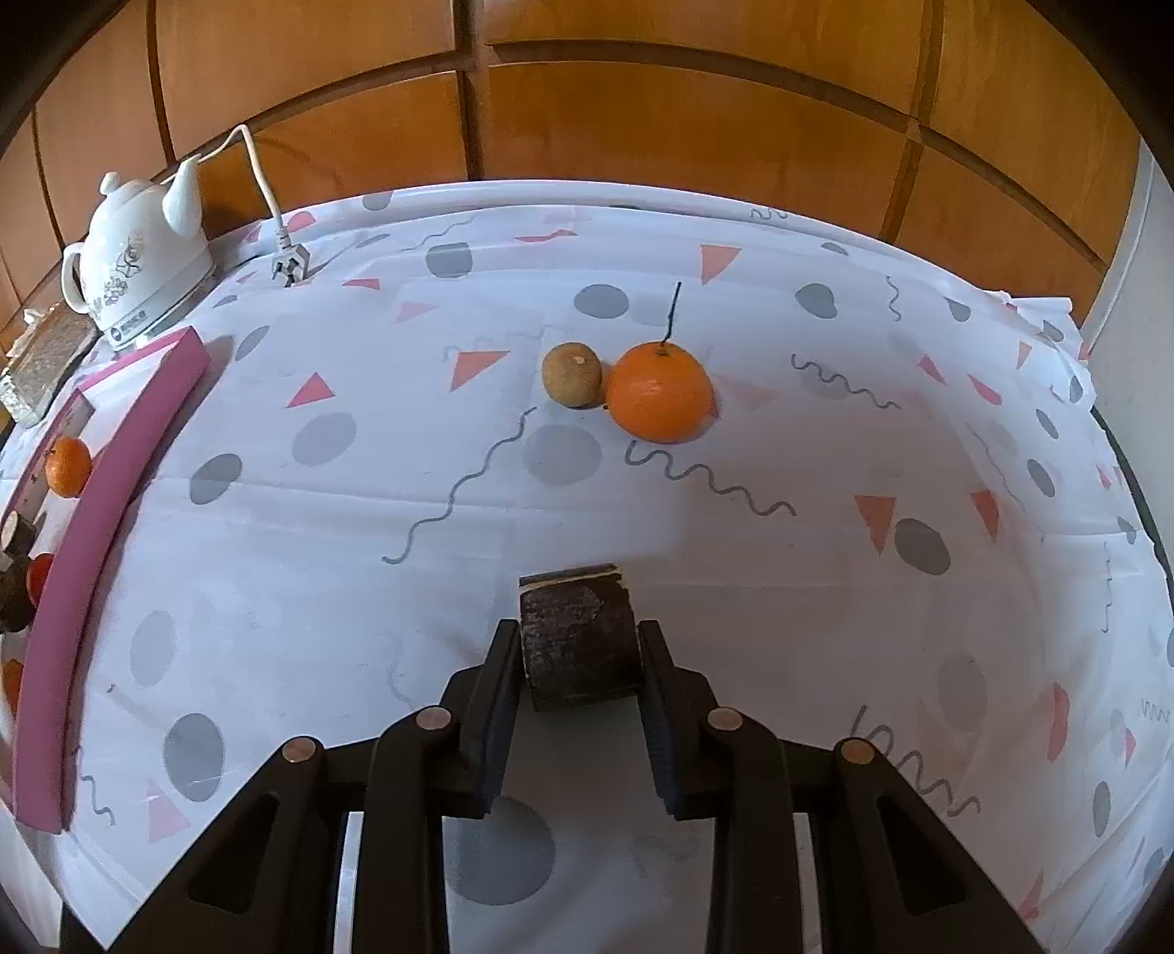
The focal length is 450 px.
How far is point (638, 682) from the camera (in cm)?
10.0
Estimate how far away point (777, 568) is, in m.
0.144
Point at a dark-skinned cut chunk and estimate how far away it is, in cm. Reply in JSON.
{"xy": [580, 646], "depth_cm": 9.8}
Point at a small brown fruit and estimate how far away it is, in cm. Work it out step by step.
Pixel: (571, 375)
Edge pixels: (541, 376), (604, 376)
Size in pixels = 604 - 541 = 63 px
Physical size ≈ 2.6 cm
Depth = focal length * physical size / size in pixels = 450 * 2.6 / 63 = 18.6 cm
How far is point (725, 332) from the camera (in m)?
0.225
